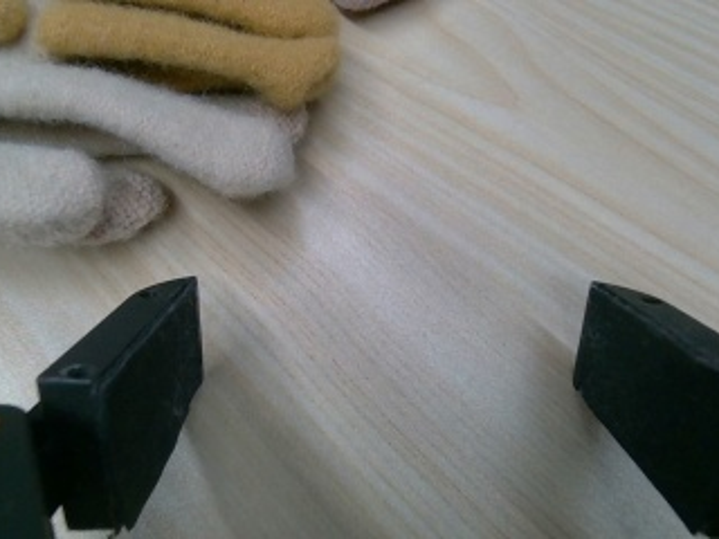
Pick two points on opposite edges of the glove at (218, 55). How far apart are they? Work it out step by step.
Real size ≈ 6.5 cm
Endpoints: (52, 55), (338, 55)
Size in the image = 338 − 52 = 286 px
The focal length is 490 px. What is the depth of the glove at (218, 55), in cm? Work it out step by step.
Distance = focal length × real size ÷ size in the image = 490 × 6.5 ÷ 286 = 11.1 cm
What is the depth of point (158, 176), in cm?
12.6
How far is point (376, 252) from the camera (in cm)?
11.6
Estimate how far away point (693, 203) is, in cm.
12.2
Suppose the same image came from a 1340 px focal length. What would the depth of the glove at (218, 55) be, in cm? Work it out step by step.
Distance = focal length × real size ÷ size in the image = 1340 × 6.5 ÷ 286 = 30.5 cm
